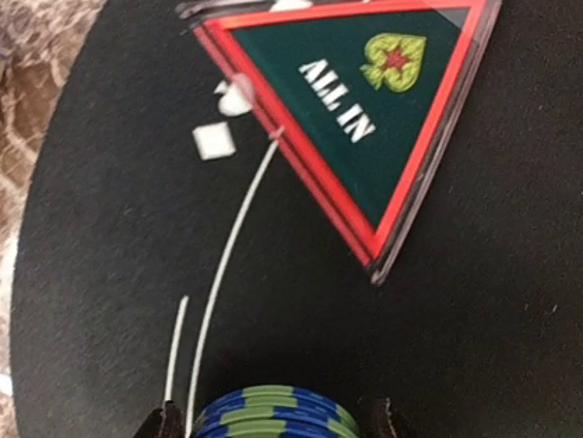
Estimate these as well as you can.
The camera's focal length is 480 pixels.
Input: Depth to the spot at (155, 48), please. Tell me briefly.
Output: The spot at (155, 48) is at a depth of 98 mm.
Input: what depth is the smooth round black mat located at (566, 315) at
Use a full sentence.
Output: The camera is separated from the smooth round black mat located at (566, 315) by 102 mm.
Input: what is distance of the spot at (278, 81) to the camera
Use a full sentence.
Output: Looking through the camera, the spot at (278, 81) is about 95 mm away.
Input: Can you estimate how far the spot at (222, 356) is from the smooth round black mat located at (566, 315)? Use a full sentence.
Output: The smooth round black mat located at (566, 315) and the spot at (222, 356) sit about 83 mm from each other.
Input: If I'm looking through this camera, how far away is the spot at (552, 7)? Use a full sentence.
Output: The camera is separated from the spot at (552, 7) by 94 mm.
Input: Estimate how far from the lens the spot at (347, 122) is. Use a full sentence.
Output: The estimated depth of the spot at (347, 122) from the camera is 95 mm.
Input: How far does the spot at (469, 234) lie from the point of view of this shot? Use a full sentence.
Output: In this image, the depth of the spot at (469, 234) is roughly 101 mm.
